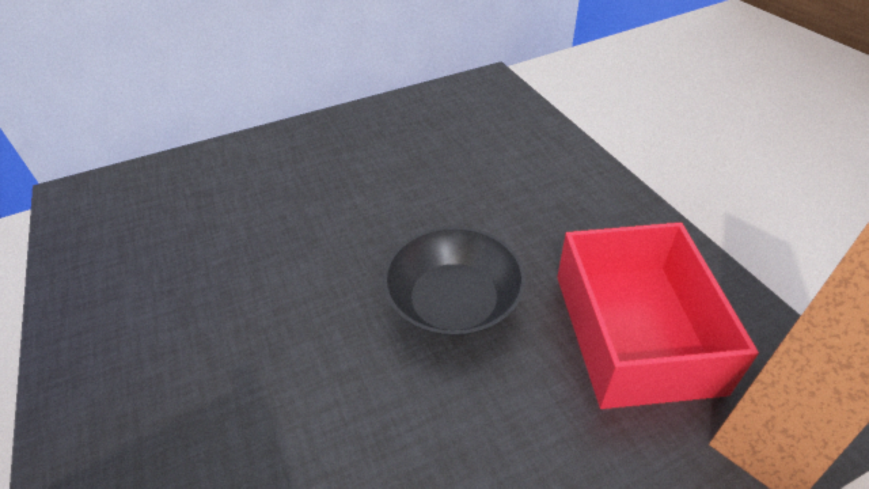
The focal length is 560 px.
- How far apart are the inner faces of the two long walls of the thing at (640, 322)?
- approximately 6.4 centimeters
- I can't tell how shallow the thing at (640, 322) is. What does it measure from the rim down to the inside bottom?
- approximately 3.7 centimeters
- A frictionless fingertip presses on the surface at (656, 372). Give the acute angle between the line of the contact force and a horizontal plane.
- approximately 0°
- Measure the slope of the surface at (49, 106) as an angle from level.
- approximately 90°
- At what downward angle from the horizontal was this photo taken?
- approximately 45°
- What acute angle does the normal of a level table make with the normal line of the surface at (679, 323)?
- approximately 0°
